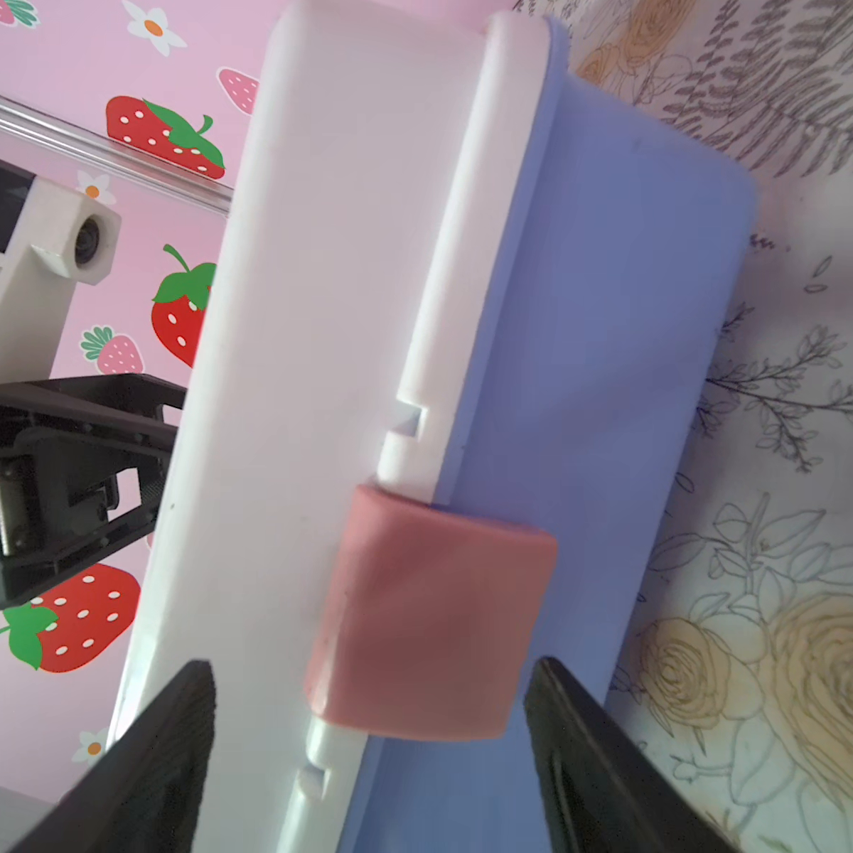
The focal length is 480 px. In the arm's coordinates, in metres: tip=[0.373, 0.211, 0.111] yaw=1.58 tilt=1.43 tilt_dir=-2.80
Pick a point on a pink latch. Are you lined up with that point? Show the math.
Pink latch: pixel (429, 619)
Where the gripper would land, going straight down: (397, 691)
Error right in the picture ≈ 0.010 m
Error up in the picture ≈ 0.011 m
Picture right, in the arm's axes = (cos(yaw), sin(yaw)) = (cos(1.58), sin(1.58)) = (-0.009, 1.000)
Picture up, in the arm's axes = (-sin(yaw), cos(yaw)) = (-1.000, -0.009)
Move = error right × picture right + error up × picture up = 0.010 × (-0.009, 1.000) + 0.011 × (-1.000, -0.009) = (-0.011, 0.010) m
New position = tip + move = (0.373, 0.211) + (-0.011, 0.010) = (0.362, 0.221) m
Length of the move = √((-0.011)² + 0.010²) = 0.015 m
Lined up (within 0.02 m)? 0.015 < 0.02, so yes
